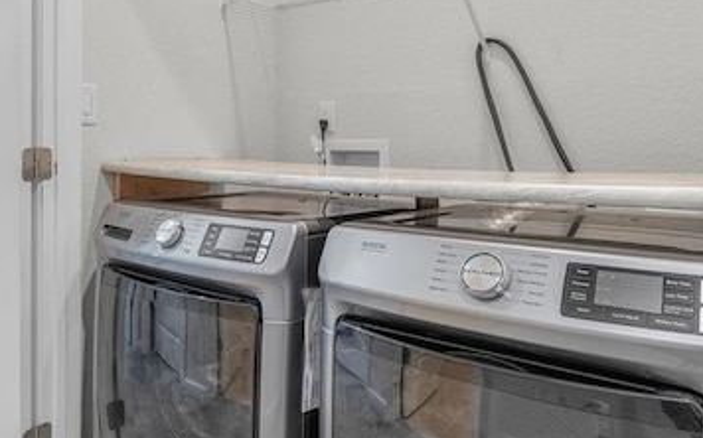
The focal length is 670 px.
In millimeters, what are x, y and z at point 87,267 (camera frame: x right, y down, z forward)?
(-735, 134, 1783)

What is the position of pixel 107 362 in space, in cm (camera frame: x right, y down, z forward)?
(-61, 36, 159)

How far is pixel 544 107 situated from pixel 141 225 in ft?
3.78

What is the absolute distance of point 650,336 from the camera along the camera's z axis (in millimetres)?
870

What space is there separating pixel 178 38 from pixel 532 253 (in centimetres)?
152

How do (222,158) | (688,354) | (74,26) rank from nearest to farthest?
(688,354) → (74,26) → (222,158)

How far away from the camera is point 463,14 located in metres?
2.08

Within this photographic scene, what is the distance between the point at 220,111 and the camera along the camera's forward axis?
7.51 feet

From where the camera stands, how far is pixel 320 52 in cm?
242

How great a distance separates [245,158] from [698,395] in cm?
181

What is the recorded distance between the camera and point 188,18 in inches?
84.7

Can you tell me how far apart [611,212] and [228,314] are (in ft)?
2.98

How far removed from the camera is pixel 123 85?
6.21 feet

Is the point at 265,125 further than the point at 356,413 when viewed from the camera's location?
Yes

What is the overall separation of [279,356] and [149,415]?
0.45 metres

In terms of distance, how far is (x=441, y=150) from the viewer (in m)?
2.14

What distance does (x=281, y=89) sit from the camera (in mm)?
2522

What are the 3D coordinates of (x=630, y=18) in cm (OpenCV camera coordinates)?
(70, -51, 182)

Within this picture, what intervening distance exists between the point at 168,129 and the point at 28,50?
54cm

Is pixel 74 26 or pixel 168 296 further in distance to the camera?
pixel 74 26

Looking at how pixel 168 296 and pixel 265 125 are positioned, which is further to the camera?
pixel 265 125

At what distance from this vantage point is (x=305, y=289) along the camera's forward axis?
128 cm

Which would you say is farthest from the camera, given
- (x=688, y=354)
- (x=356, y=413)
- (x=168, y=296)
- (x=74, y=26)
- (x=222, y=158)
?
(x=222, y=158)
